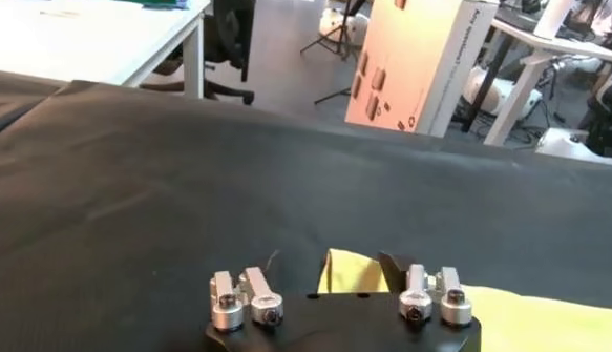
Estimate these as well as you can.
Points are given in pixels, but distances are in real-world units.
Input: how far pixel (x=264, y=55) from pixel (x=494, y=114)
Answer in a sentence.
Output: A straight line from pixel (x=264, y=55) to pixel (x=494, y=114) would be 187.9 cm long.
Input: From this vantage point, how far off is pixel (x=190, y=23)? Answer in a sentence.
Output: Measured from the camera, pixel (x=190, y=23) is 71.6 cm away.
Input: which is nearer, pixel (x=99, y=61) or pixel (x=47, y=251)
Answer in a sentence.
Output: Between pixel (x=99, y=61) and pixel (x=47, y=251), the one closer to the camera is pixel (x=47, y=251).
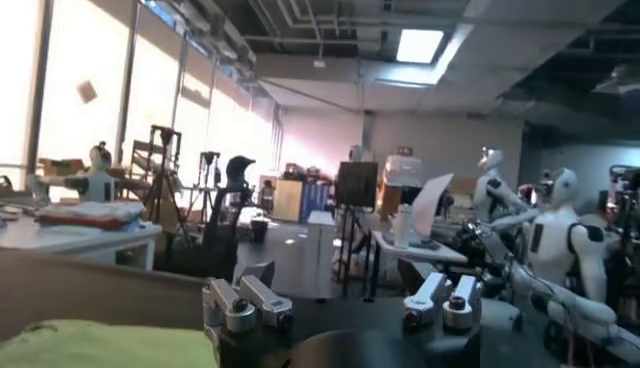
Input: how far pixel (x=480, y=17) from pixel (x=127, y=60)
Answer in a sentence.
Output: A straight line from pixel (x=480, y=17) to pixel (x=127, y=60) would be 488.0 cm long.
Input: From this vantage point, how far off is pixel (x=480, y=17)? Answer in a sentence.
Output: Measured from the camera, pixel (x=480, y=17) is 391.7 cm away.
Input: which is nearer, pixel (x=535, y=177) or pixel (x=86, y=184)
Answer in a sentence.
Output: Between pixel (x=535, y=177) and pixel (x=86, y=184), the one closer to the camera is pixel (x=86, y=184).
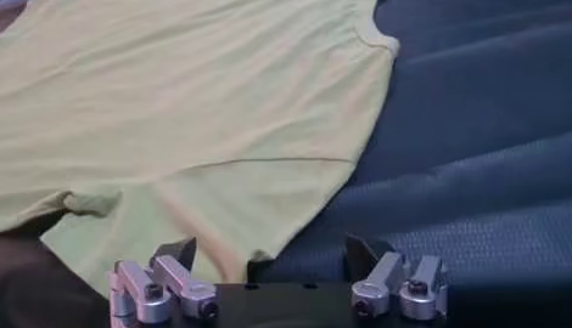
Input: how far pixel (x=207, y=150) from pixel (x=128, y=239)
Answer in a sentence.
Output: A straight line from pixel (x=207, y=150) to pixel (x=128, y=239) would be 9.4 cm long.
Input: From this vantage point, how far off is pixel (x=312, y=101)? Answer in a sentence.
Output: Measured from the camera, pixel (x=312, y=101) is 34.0 cm away.
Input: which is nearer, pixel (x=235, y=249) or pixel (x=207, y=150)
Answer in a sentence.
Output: Between pixel (x=235, y=249) and pixel (x=207, y=150), the one closer to the camera is pixel (x=235, y=249).
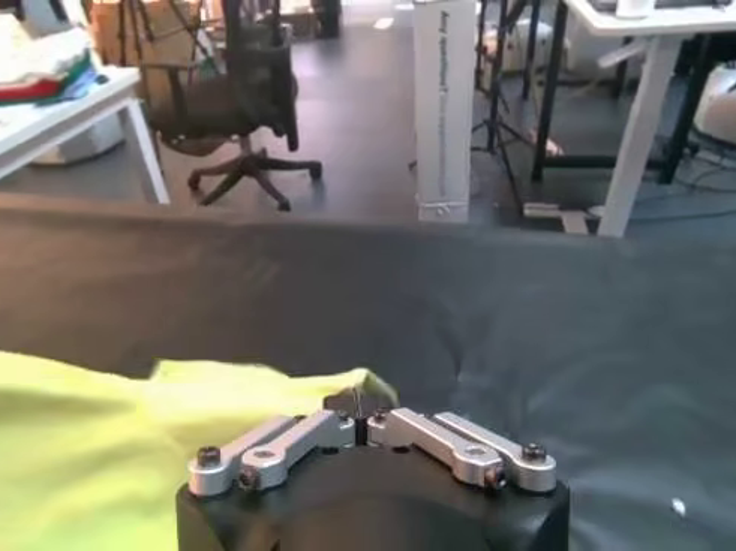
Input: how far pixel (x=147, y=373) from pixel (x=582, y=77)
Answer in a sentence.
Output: A straight line from pixel (x=147, y=373) to pixel (x=582, y=77) would be 335.2 cm long.
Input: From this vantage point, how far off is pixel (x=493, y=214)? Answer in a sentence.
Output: Measured from the camera, pixel (x=493, y=214) is 193.2 cm away.
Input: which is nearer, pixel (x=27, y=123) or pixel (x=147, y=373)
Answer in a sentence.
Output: Between pixel (x=27, y=123) and pixel (x=147, y=373), the one closer to the camera is pixel (x=147, y=373).
